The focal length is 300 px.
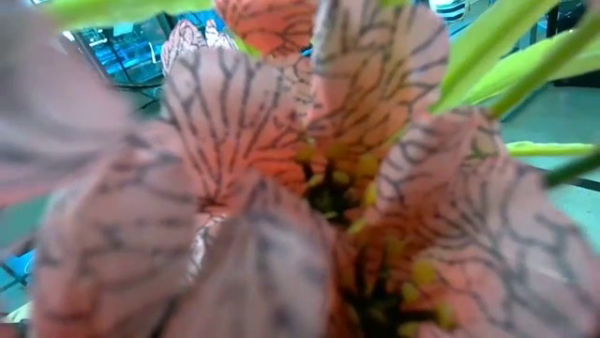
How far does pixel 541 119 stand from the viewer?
2004mm

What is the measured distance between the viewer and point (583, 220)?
4.318 ft

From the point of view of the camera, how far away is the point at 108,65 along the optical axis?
285.5 cm

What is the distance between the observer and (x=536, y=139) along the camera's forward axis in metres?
1.85

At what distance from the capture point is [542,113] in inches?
81.07

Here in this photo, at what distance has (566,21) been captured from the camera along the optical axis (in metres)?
2.09

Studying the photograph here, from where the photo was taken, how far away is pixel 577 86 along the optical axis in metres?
2.18

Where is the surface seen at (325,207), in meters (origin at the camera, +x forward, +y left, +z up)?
(0.098, -0.007, -0.012)

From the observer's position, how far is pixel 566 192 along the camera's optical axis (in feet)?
4.81

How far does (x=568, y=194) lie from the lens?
1452 millimetres
